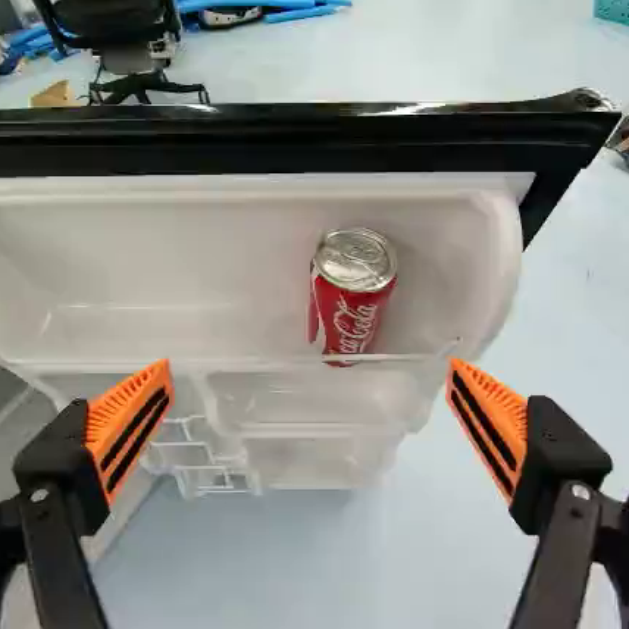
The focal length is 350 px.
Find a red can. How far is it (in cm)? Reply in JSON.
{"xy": [349, 312], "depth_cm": 21.9}
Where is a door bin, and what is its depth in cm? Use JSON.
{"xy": [85, 277], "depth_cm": 28.3}
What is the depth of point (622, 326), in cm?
104.8
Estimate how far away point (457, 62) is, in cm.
226.5
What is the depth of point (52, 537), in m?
0.093
